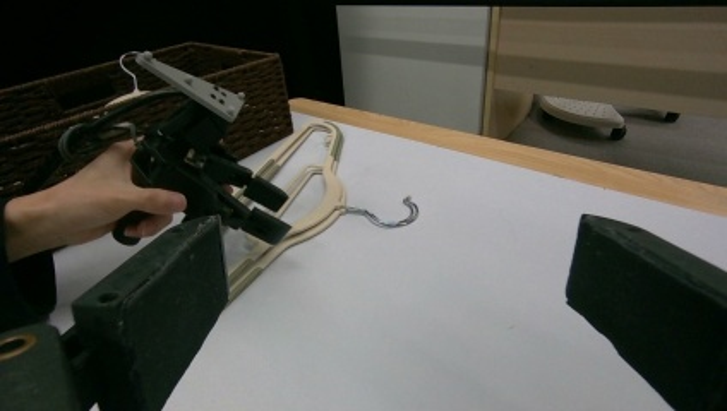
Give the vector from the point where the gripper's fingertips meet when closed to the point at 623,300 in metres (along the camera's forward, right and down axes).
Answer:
(-0.036, 0.045, 0.013)

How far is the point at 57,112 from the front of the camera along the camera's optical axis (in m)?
0.555

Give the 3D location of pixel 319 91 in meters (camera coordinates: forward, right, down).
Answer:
(1.702, -0.197, -0.519)

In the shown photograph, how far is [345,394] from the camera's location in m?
0.241

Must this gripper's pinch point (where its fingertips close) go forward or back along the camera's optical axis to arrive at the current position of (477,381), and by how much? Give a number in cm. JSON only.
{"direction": "forward", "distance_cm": 12.8}

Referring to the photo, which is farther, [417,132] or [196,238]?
[417,132]

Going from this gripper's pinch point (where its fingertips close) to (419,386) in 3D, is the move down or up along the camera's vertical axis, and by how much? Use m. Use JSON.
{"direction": "down", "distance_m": 0.111}

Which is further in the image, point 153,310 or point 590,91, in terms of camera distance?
point 590,91

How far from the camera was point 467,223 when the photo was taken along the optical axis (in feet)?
1.211

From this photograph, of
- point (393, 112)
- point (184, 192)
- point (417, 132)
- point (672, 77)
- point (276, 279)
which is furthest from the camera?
point (393, 112)

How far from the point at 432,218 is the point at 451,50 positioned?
1291mm

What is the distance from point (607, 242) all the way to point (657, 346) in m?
0.021

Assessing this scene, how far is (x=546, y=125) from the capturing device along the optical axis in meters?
1.885

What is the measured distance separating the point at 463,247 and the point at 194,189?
0.236 m

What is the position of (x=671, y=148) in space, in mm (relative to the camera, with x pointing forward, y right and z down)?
(1595, 1330, -246)

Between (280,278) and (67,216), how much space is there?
169 mm

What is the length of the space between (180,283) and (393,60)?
5.537 ft

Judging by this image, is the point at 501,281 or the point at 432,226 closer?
the point at 501,281

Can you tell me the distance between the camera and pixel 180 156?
0.299 meters

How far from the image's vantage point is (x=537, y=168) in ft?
1.557

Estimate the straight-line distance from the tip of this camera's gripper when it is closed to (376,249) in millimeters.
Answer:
243

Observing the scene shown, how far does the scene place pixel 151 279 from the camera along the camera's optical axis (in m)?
0.063

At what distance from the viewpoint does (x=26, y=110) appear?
1.738 feet

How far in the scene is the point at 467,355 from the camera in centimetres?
25.5

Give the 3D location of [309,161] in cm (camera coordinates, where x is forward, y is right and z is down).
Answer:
(50.9, -7.3, -5.9)

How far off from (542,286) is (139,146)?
332mm

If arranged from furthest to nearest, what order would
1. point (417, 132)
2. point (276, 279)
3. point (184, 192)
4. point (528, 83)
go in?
point (528, 83) > point (417, 132) > point (276, 279) > point (184, 192)
